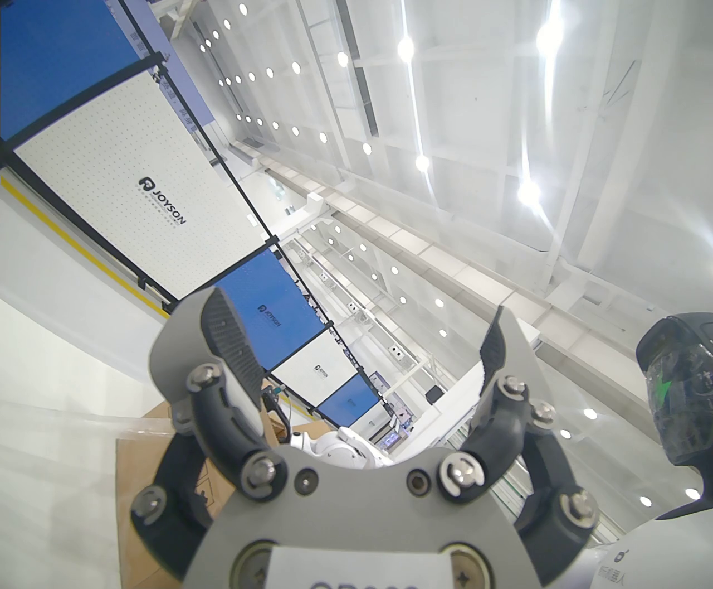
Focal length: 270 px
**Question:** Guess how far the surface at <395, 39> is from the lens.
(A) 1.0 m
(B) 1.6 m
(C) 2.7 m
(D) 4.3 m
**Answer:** D

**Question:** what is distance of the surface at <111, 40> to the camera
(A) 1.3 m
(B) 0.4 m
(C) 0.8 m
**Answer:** A

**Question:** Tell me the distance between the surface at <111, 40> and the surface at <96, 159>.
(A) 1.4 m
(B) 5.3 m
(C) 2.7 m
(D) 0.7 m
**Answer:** D

